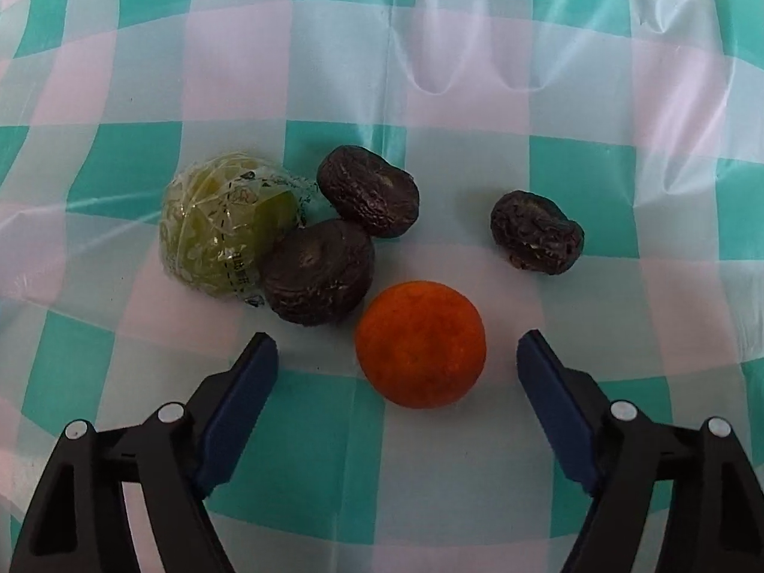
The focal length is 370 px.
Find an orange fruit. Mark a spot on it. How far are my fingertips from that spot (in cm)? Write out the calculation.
Where the fingertips would meet: at (398, 338), depth ≈ 13.1 cm
Orange fruit: at (418, 338), depth ≈ 9.8 cm
Forward = object depth - fingertip depth = 9.8 - 13.1 = -3.3 cm
Right of the fingertips ≈ 0.6 cm
Down from the fingertips ≈ -0.8 cm
Total distance = √(forward² + right² + down²) = √((-3.3)² + 0.6² + (-0.8)²) = 3.4 cm
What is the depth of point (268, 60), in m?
0.149
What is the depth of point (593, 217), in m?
0.154
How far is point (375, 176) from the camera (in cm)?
13.3
